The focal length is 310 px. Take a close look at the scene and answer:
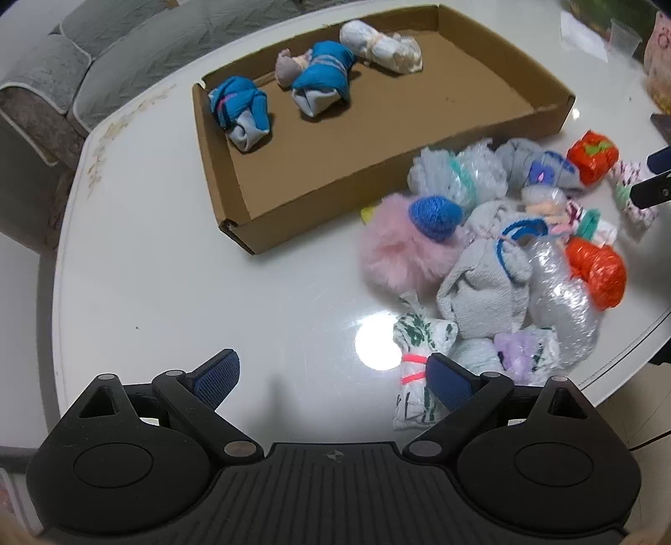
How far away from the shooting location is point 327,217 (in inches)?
8.52

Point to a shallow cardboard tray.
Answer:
(235,201)

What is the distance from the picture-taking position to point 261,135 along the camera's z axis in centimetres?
25.0

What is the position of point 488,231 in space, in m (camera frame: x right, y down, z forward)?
(0.085, -0.033, 0.160)

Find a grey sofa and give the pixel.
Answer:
[55, 71]

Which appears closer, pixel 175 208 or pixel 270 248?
pixel 270 248

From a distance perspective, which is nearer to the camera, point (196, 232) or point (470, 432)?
point (470, 432)

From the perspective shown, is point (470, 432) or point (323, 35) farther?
point (323, 35)

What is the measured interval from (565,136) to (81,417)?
374 millimetres

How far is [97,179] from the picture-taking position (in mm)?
315

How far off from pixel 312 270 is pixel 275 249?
0.033 metres

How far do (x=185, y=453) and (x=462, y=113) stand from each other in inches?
11.68

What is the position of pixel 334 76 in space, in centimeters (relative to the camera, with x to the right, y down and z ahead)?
(-0.1, -18.2, 22.4)

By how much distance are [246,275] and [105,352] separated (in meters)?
0.156

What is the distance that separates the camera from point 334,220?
0.223 meters

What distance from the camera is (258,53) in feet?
0.849

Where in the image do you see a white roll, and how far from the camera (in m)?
[378,44], 0.236 m

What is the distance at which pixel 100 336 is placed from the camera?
232 millimetres

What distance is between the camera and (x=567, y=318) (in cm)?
14.1

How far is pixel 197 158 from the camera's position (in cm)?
27.5
